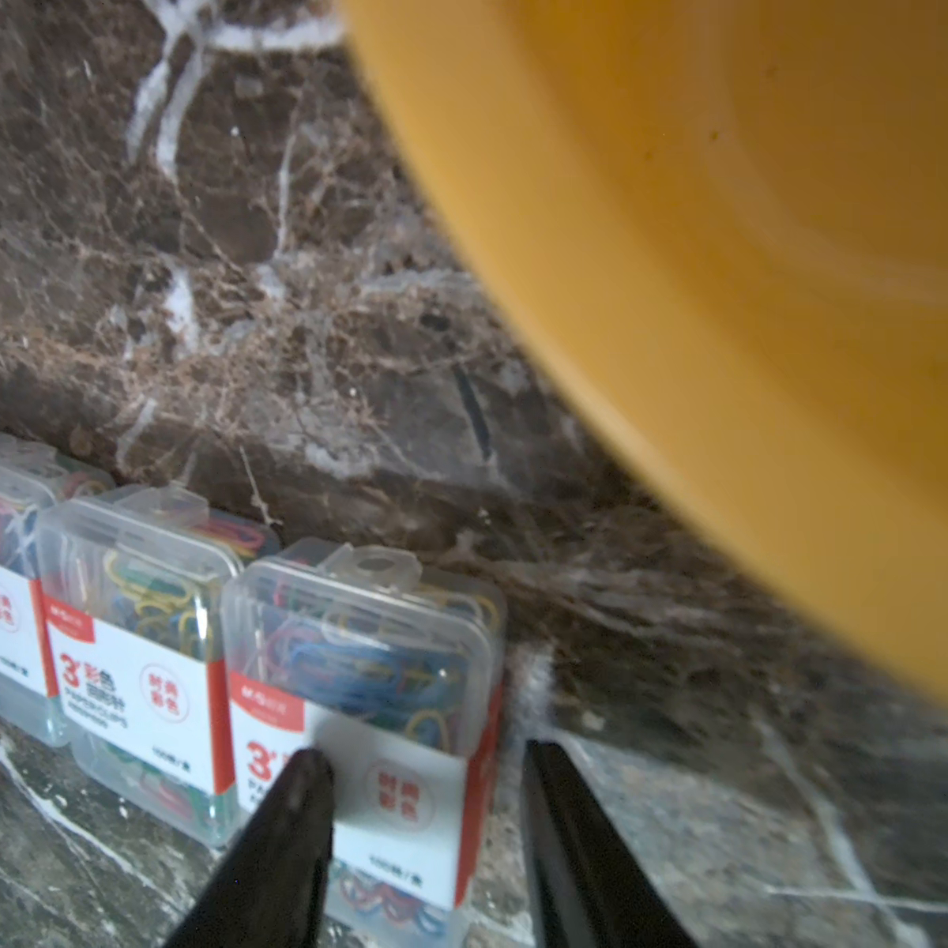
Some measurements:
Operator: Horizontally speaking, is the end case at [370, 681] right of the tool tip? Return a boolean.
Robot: False
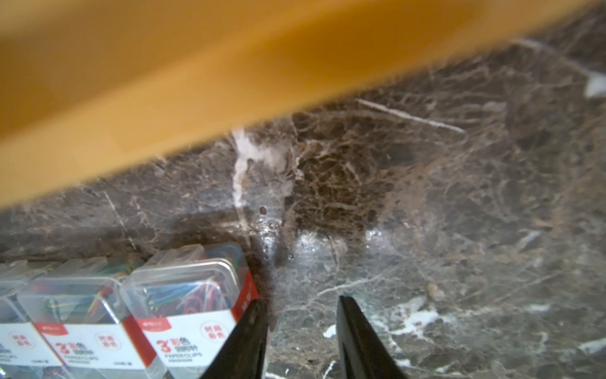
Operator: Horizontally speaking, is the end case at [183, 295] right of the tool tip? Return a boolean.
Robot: False
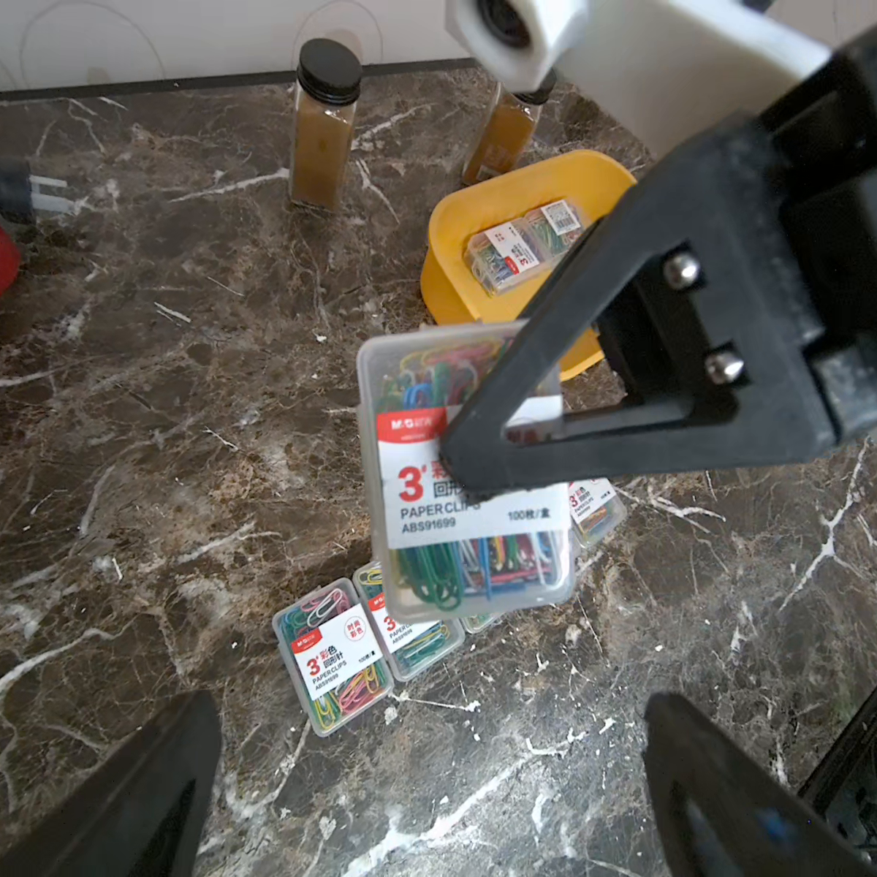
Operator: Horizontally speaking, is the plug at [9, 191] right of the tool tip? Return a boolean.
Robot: False
